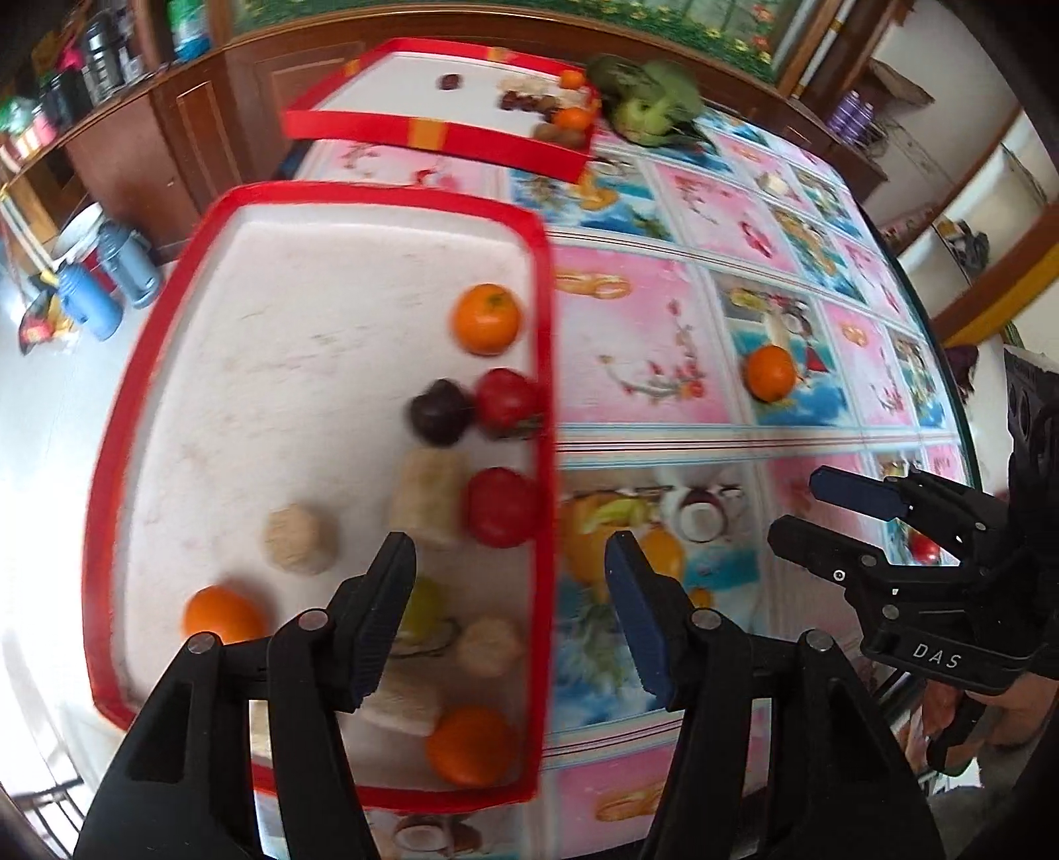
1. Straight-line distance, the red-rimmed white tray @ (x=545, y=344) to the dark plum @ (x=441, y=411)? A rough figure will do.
0.06 metres
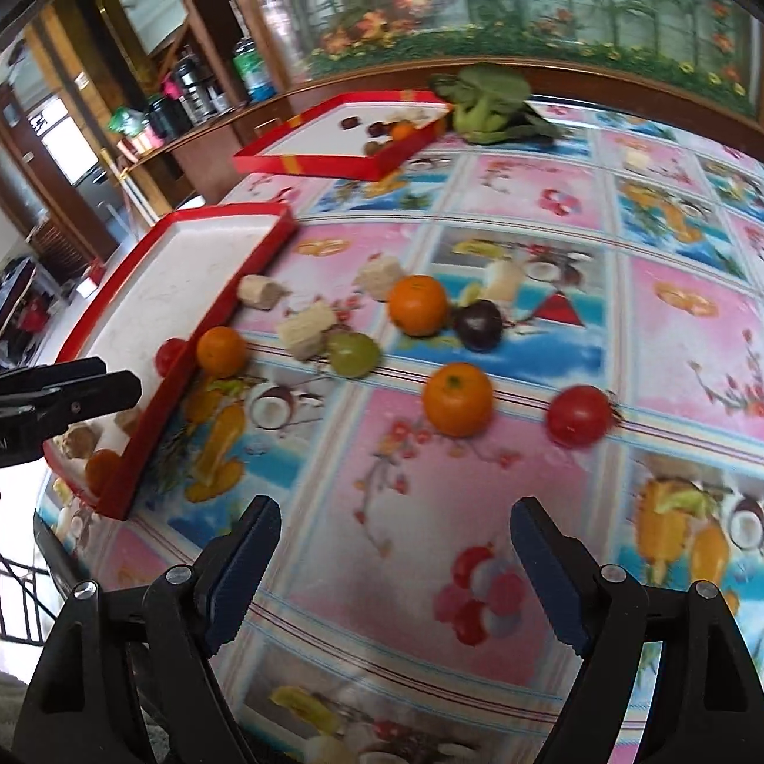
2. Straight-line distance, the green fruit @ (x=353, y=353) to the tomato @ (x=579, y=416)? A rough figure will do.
0.12 metres
